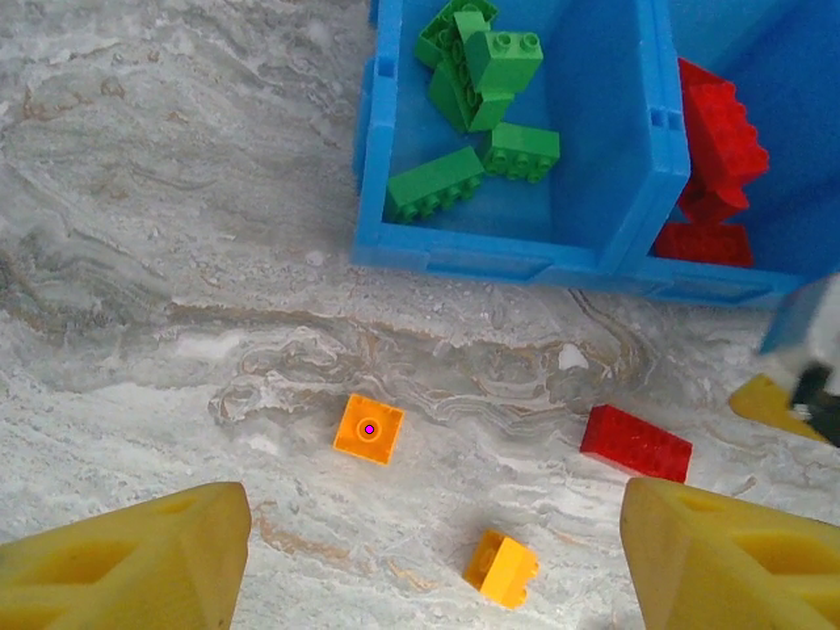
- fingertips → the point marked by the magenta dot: 196 mm.
